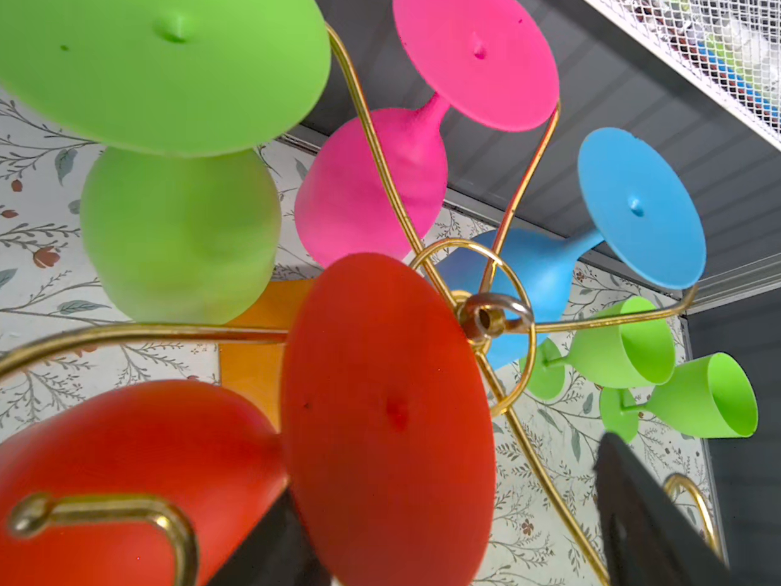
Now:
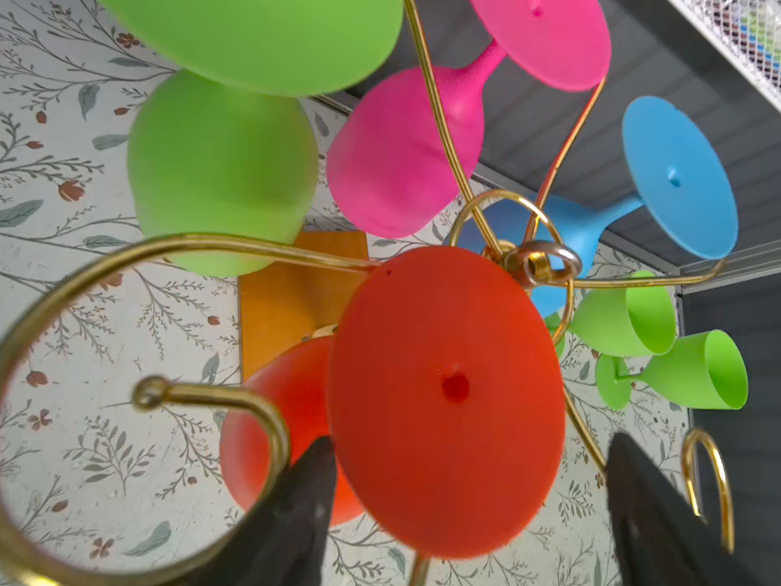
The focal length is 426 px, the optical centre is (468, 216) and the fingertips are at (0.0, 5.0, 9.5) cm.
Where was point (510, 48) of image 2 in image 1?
[448, 94]
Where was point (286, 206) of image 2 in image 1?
[246, 262]
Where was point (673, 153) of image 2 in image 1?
[635, 183]
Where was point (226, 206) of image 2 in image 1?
[186, 266]
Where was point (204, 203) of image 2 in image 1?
[163, 266]
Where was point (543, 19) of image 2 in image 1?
[487, 61]
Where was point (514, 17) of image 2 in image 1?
[455, 61]
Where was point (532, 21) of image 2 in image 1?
[475, 63]
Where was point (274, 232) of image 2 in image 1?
[238, 288]
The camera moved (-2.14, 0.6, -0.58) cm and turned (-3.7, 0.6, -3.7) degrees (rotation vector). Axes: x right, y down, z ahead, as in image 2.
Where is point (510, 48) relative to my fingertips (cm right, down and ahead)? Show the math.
Match in image 1: (448, 94)
Lens distortion: small
Without the rotation = (448, 94) rotated by (3.7, -0.6, 3.7) degrees = (452, 62)
Disparity in x = 452 − 510 = -58 px
Pixels from centre = 452 − 468 = -16 px
Depth = (focal length × move right − pixels from centre × move ahead) ÷ disparity = (426 × (-2.14) − (-16) × (-0.58)) ÷ (-58) = (-911.64 − 9.28) ÷ (-58) = -920.92 ÷ (-58) = 15.9 cm
Right of the camera ≈ 1.6 cm
Down from the camera ≈ -5.9 cm
From the fingertips = (right, down, depth) − fingertips = (1.6, -5.9, 15.9) − (0.0, 5.0, 9.5) = (1.6, -10.9, 6.4) cm
Is that point where the fingertips would close? no
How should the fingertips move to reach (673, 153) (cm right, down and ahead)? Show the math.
Match in image 1: (635, 183)
Lens distortion: small
Without the rotation = (635, 183) rotated by (3.7, -0.6, 3.7) degrees = (634, 166)
Disparity in x = 634 − 673 = -39 px
Pixels from centre = 634 − 468 = 166 px
Depth = (focal length × move right − pixels from centre × move ahead) ÷ disparity = (426 × (-2.14) − 166 × (-0.58)) ÷ (-39) = (-911.64 − (-96.28)) ÷ (-39) = -815.36 ÷ (-39) = 20.9 cm
Right of the camera ≈ 10.1 cm
Down from the camera ≈ -2.9 cm
From the fingertips = (right, down, depth) − fingertips = (10.1, -2.9, 20.9) − (0.0, 5.0, 9.5) = (10.1, -7.9, 11.4) cm
Is that point where the fingertips would close? no
